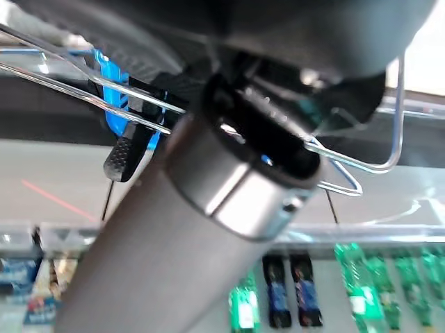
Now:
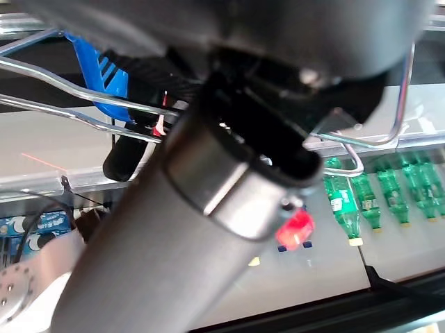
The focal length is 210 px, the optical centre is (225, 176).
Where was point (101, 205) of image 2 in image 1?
[76, 258]
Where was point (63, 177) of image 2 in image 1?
[36, 228]
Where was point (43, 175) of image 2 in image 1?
[13, 223]
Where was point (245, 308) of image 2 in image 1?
out of view
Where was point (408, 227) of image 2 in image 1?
[430, 330]
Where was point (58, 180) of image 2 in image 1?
[29, 232]
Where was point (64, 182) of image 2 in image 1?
[35, 234]
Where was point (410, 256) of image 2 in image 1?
out of view
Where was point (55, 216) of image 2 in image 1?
[19, 266]
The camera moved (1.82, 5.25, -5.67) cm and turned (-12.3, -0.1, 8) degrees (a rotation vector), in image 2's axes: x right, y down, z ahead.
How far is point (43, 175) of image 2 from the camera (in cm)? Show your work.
In image 1: (13, 223)
Lens distortion: small
With the camera's turn undone = (13, 223) rotated by (12.3, 0.1, -8) degrees = (27, 205)
Parallax in y = 205 - 175 = 30 px
Pixels from centre = 205 - 176 = 29 px
Depth = (focal length · move down - pixels from centre · move ahead) / parallax = (210 · 5.25 - 29 · (-5.67)) / 30 = (1102.5 - (-164.43)) / 30 = 1266.93 / 30 = 42.2 cm
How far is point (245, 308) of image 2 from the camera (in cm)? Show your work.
In image 1: out of view, so can't triangulate
Depth ≈ 61.2 cm
